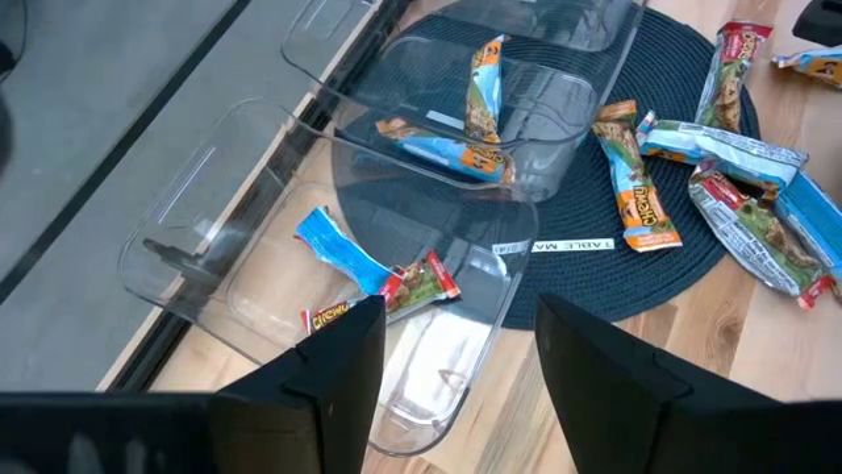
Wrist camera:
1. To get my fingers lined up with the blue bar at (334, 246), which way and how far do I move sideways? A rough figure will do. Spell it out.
left by eight centimetres
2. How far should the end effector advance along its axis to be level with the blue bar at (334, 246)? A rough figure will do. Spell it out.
twenty-three centimetres
